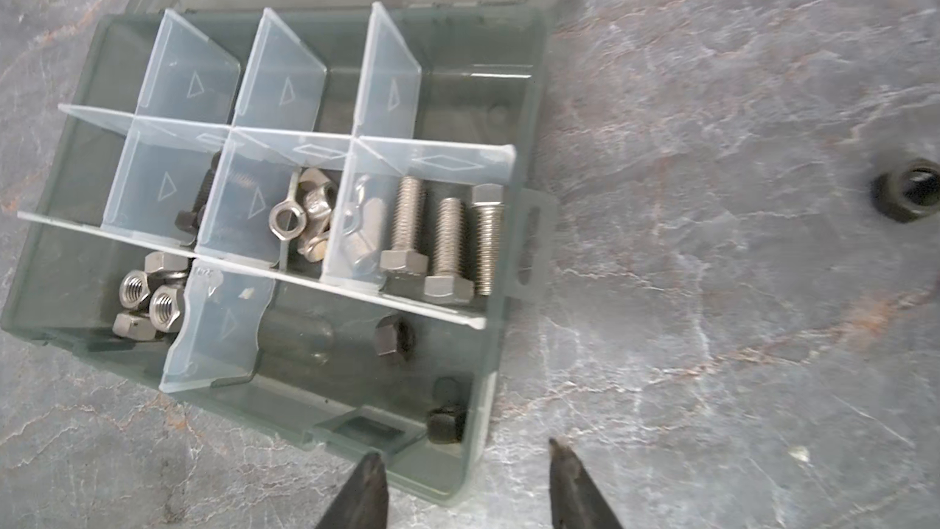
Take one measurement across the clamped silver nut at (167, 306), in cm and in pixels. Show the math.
Actual size: about 2.5 cm
Edges: (167, 285), (167, 332)
Apparent size = 332 - 285 = 47 px
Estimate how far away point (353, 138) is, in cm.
18.4
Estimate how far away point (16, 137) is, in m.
0.361
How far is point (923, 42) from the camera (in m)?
0.178
